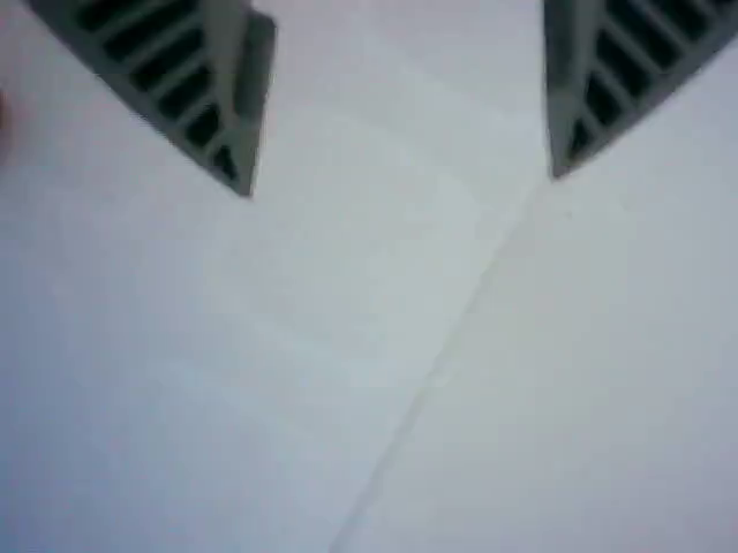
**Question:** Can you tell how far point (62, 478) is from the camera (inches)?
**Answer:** 10.5 in or so.

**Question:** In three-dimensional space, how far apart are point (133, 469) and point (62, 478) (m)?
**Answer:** Around 0.036 m.

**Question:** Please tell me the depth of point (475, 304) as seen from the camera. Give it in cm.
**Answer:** Roughly 26.1 cm.

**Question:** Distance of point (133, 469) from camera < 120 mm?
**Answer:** no

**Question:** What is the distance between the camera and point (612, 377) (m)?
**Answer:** 0.267 m from the camera.

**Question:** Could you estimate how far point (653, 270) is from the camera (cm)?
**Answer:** Approximately 26.1 cm.

